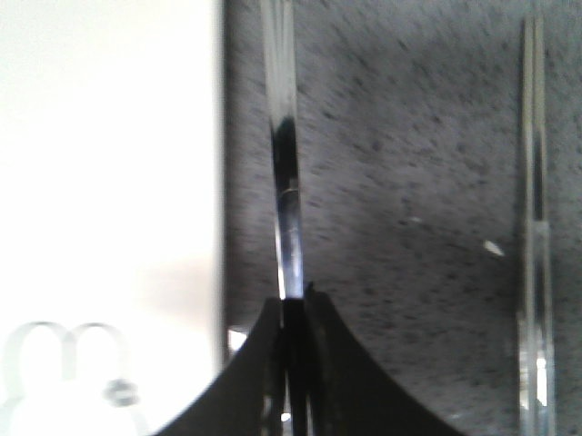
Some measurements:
depth reading for the surface at (459, 330) ... 172 millimetres
deeper of the surface at (309, 401) and the surface at (232, 136) ... The surface at (232, 136)
depth reading for the surface at (470, 260) ... 172 millimetres
distance from camera to the surface at (301, 338) ... 99 millimetres
sensor-to-surface at (275, 141) distance ... 115 millimetres
the surface at (482, 268) camera distance ... 171 millimetres
Euclidean the surface at (301, 338)–the surface at (309, 401) ... 17 millimetres
